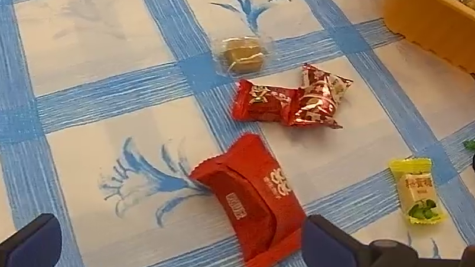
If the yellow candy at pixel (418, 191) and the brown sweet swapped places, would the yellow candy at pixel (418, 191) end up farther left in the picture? Yes
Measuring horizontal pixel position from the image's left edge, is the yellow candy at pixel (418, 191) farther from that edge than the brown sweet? Yes
